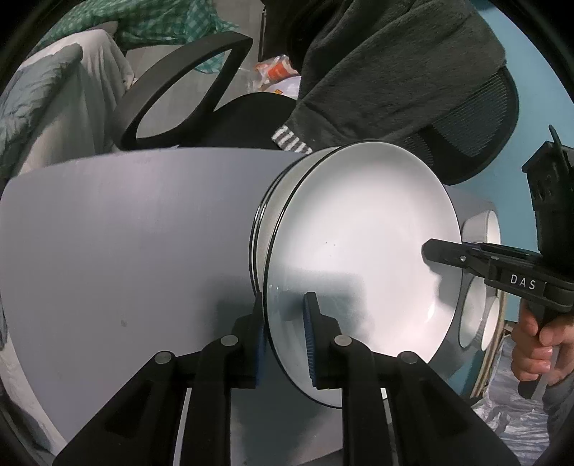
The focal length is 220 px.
Is the grey table at (125,251) or is the dark grey fleece at (394,71) the farther one from the camera?

The dark grey fleece

Is the black office chair at (186,83) or is the spot at (232,301) the farther one from the camera?

The black office chair at (186,83)

Is the spot at (353,76) or is the spot at (403,323) the farther one from the camera?

The spot at (353,76)

